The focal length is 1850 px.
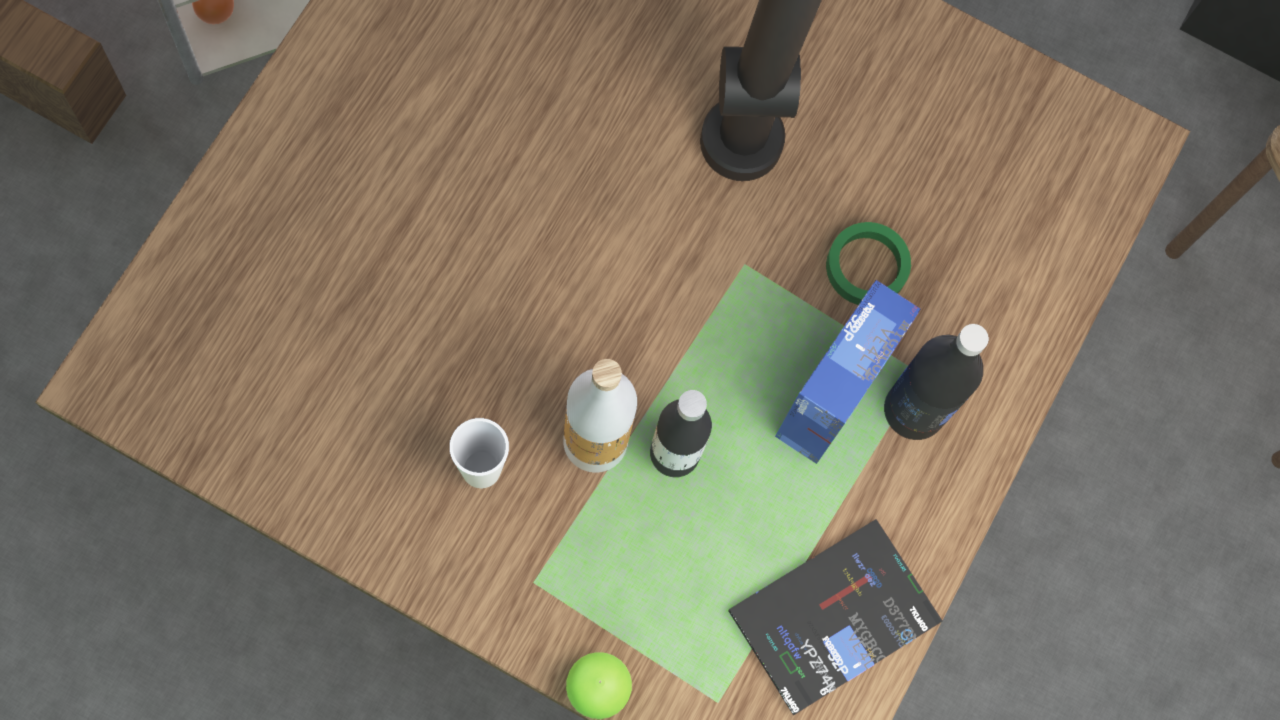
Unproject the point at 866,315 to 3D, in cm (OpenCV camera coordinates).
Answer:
(25.0, -4.9, 204.3)

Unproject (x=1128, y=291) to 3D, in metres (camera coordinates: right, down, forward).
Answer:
(0.799, -0.112, 3.032)

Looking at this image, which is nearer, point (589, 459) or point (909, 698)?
point (589, 459)

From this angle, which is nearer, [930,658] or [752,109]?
[752,109]

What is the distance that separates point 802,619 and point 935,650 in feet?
2.554

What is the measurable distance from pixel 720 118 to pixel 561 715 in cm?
99.9

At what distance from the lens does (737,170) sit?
2.264 metres

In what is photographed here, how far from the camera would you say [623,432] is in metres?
2.029

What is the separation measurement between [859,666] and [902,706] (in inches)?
29.02

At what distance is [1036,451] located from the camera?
116.05 inches

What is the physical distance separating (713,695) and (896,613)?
23.2 cm

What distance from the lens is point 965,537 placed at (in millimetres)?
2189

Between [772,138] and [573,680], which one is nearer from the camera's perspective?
[573,680]

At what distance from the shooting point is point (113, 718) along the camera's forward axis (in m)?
2.745

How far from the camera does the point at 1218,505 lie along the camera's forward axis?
294.2 cm

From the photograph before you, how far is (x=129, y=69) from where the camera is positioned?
3.030 metres

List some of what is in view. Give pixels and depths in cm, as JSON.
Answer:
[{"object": "bottle", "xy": [681, 435], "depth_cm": 203.0}]

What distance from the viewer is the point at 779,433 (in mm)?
2185
